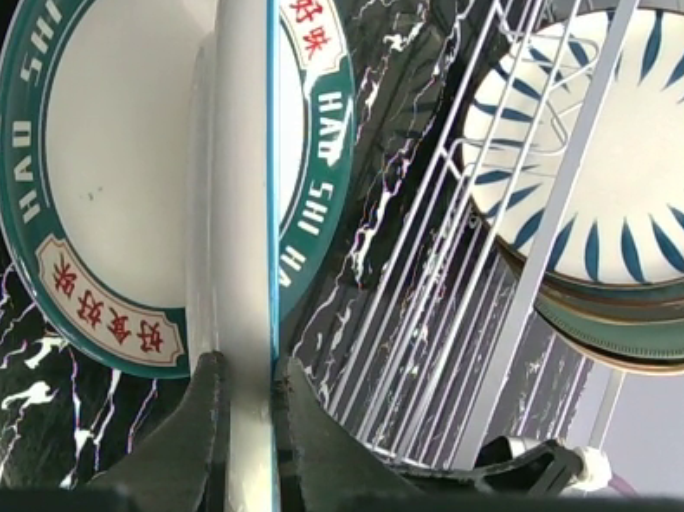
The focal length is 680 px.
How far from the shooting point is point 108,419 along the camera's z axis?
289 mm

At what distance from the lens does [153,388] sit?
309mm

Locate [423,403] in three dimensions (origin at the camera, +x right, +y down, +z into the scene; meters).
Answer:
(0.065, 0.122, 0.561)

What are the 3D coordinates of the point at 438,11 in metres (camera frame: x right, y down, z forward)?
(0.062, -0.160, 0.455)

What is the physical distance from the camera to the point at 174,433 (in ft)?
0.30

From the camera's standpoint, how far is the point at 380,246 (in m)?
0.46

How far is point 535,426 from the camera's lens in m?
0.86

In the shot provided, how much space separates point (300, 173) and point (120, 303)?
0.12 metres

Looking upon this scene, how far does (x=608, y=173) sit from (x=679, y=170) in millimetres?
41

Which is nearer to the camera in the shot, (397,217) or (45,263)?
(45,263)

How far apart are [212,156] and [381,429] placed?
41.0cm

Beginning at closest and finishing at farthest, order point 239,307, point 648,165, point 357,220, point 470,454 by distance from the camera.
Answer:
point 239,307
point 470,454
point 357,220
point 648,165

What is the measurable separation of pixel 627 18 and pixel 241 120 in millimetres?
335

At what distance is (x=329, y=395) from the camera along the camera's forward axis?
0.44 metres

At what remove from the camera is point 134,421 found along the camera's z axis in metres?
0.30

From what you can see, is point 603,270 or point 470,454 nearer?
point 470,454

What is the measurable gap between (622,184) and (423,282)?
150 millimetres

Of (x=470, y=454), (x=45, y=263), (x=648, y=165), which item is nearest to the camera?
(x=45, y=263)

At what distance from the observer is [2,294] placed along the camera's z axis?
0.23 m

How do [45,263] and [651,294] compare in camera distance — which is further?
[651,294]

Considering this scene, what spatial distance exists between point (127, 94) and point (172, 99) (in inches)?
0.71

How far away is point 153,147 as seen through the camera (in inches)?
10.25

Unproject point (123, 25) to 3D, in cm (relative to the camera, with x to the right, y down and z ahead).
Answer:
(-7.8, -8.3, 23.6)
